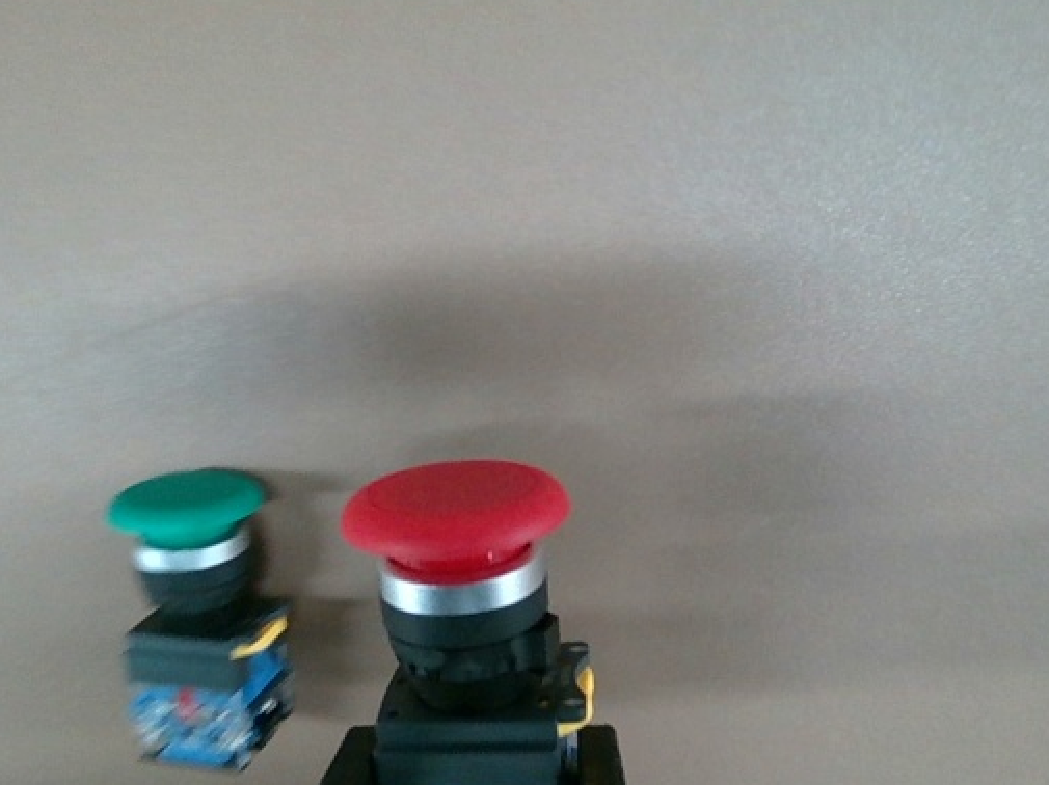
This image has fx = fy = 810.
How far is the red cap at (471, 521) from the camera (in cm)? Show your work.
Physical span: about 4.1 cm
Edges: (344, 531), (565, 514)
Span in the image = sqrt((565 - 344)^2 + (531 - 514)^2) = 222 px
Distance = focal length * physical span / span in the image = 810 * 4.1 / 222 = 15.0 cm
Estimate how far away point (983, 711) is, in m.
0.213
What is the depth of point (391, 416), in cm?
22.0
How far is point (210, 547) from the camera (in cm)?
21.3
